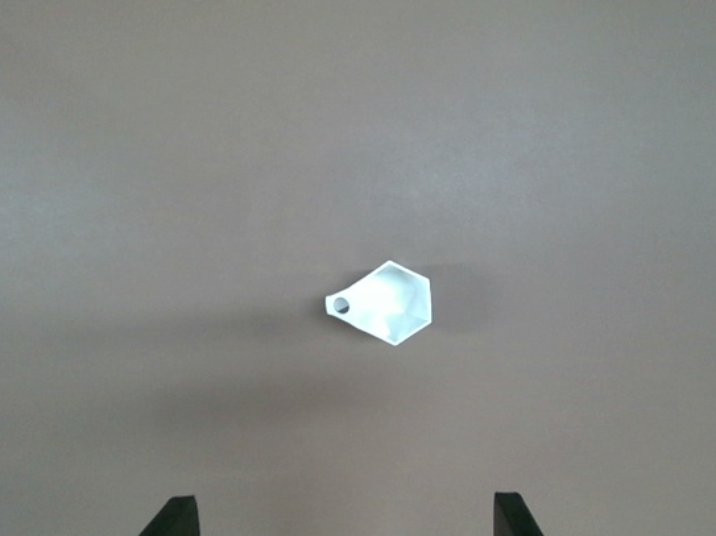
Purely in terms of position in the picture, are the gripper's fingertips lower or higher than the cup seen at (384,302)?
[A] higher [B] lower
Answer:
[B] lower
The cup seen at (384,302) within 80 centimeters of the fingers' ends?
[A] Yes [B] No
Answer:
[A] Yes
